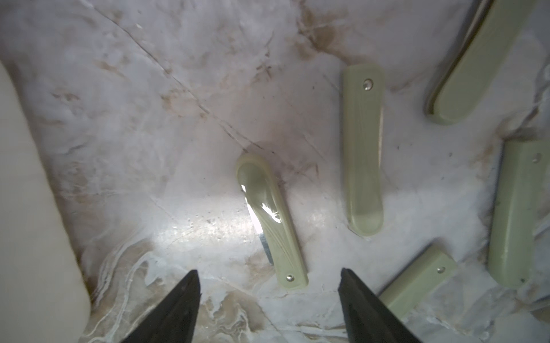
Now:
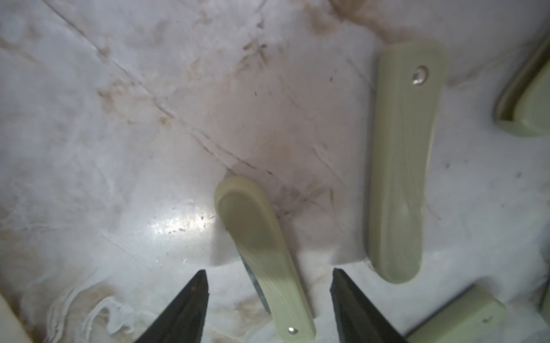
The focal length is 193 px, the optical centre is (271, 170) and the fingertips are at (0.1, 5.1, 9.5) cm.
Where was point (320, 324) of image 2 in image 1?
[312, 278]
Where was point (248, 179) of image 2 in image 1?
[258, 156]
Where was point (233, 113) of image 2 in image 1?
[248, 110]
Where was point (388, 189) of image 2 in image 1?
[354, 162]
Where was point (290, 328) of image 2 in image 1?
[288, 277]
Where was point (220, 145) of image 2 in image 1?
[239, 132]
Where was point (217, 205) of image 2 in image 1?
[236, 175]
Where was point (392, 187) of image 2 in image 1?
[357, 160]
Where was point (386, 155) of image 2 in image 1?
[351, 137]
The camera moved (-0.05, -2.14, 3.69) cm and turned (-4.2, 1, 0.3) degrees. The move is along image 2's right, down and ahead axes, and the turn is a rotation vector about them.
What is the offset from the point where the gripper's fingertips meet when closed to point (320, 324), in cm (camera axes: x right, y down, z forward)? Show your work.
Same point in image 1: (312, 278)
Lens distortion: small
Corrected for the turn = (312, 278) rotated by (4.2, -1, -0.3) degrees = (308, 260)
Shift in y = 260 - 324 = -64 px
Pixels from centre = 260 - 170 = 90 px
Depth = (focal length * move down - pixels from centre * move ahead) / shift = (193 * (-2.14) - 90 * 3.69) / (-64) = (-413.02 - 332.1) / (-64) = -745.12 / (-64) = 11.6 cm
Right of the camera: about 3.0 cm
Down from the camera: about 8.6 cm
From the fingertips = (right, down, depth) - fingertips = (3.0, 8.6, 11.6) - (0.1, 5.1, 9.5) = (2.9, 3.5, 2.1) cm
If I closed now, would that point be between the fingertips? no
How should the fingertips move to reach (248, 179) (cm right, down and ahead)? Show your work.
Same point in image 1: (258, 156)
Lens distortion: small
Corrected for the turn = (258, 156) rotated by (4.2, -1, -0.3) degrees = (254, 142)
Shift in y = 142 - 179 = -37 px
Pixels from centre = 142 - 170 = -28 px
Depth = (focal length * move down - pixels from centre * move ahead) / shift = (193 * (-2.14) - (-28) * 3.69) / (-37) = (-413.02 - (-103.32)) / (-37) = -309.7 / (-37) = 8.4 cm
Right of the camera = (x - centre x) * depth / focal length = (248 - 271) * 8.4 / 193 = -1.0 cm
Down from the camera = (y - centre y) * depth / focal length = (179 - 170) * 8.4 / 193 = 0.4 cm
From the fingertips = (right, down, depth) - fingertips = (-1.0, 0.4, 8.4) - (0.1, 5.1, 9.5) = (-1.1, -4.7, -1.1) cm
If I closed now, would that point be between the fingertips? no
